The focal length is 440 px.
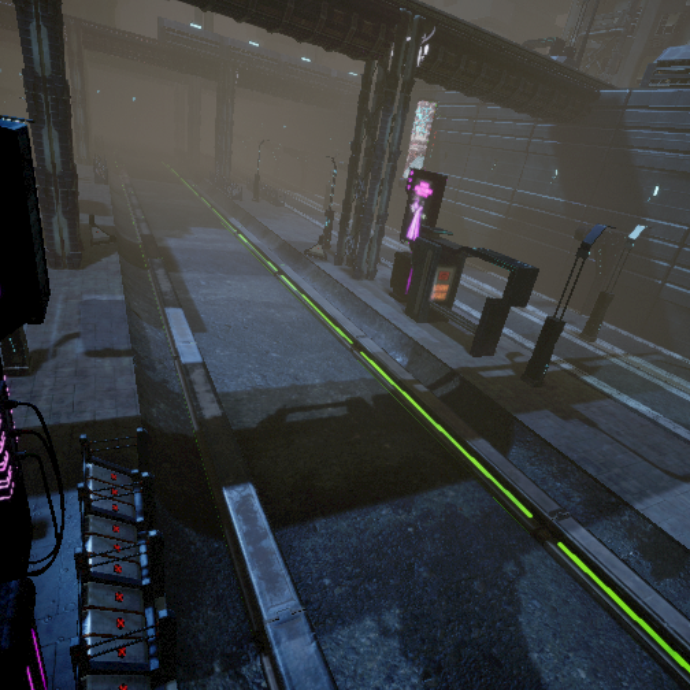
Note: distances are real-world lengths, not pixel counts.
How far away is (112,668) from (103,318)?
11880 mm

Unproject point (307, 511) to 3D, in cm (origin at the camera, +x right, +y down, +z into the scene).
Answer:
(-83, 375, 976)

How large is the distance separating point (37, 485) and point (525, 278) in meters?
14.6

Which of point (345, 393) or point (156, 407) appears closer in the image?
point (156, 407)

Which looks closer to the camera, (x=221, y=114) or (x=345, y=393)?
(x=345, y=393)

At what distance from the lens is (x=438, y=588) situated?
841 centimetres

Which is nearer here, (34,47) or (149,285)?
(34,47)

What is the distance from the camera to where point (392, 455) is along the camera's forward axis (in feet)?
39.7

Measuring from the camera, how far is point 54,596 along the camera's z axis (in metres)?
6.21

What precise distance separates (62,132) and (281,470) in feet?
47.8

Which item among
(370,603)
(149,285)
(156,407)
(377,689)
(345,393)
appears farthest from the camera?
(149,285)

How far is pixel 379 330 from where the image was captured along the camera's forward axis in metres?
19.2

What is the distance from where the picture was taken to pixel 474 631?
768 cm

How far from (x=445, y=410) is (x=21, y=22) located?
18118 millimetres

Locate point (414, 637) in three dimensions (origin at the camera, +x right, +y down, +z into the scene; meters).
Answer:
(1.22, 5.14, 7.44)

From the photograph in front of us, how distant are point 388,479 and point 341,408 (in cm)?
337

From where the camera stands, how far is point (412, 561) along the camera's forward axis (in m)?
8.90

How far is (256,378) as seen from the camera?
1483cm

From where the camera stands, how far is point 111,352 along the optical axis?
41.6 ft

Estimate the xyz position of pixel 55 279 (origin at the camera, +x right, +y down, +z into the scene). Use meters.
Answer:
(-10.69, -2.37, 16.93)

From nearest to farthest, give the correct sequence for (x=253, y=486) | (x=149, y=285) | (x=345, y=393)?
1. (x=253, y=486)
2. (x=345, y=393)
3. (x=149, y=285)

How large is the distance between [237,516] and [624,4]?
48.4 metres

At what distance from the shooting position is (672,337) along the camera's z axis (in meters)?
22.0
